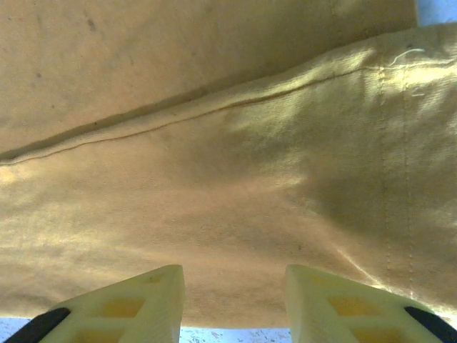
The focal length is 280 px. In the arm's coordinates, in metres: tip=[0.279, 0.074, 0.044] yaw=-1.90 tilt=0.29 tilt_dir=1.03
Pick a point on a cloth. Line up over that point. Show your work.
Cloth: pixel (318, 163)
Going straight down, the gripper lands at: (255, 222)
Offset right in the picture ≈ 0.023 m
Offset up in the picture ≈ 0.030 m
Picture right, in the arm's axes = (cos(yaw), sin(yaw)) = (cos(-1.90), sin(-1.90)) = (-0.323, -0.946)
Picture up, in the arm's axes = (-sin(yaw), cos(yaw)) = (0.946, -0.323)
Move = offset right × picture right + offset up × picture up = 0.023 × (-0.323, -0.946) + 0.030 × (0.946, -0.323) = (0.021, -0.031) m
New position = tip + move = (0.279, 0.074) + (0.021, -0.031) = (0.300, 0.043) m
Distance to move = √(0.021² + (-0.031)²) = 0.037 m
Lined up before the move (within 0.02 m)? 0.037 ≥ 0.02, so no
